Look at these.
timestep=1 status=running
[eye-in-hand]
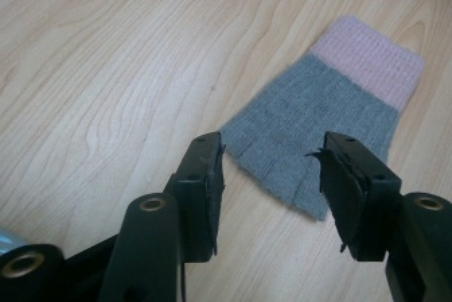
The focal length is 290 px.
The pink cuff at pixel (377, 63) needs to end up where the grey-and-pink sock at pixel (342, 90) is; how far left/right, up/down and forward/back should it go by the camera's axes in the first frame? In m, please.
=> 0.030 m to the left, 0.023 m down and 0.007 m back.
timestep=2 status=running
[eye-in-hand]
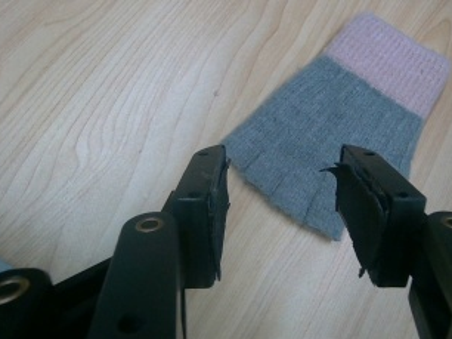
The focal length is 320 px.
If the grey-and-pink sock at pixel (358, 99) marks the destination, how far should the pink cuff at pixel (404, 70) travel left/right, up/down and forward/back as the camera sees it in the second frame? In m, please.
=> 0.036 m to the left, 0.024 m down and 0.009 m back.
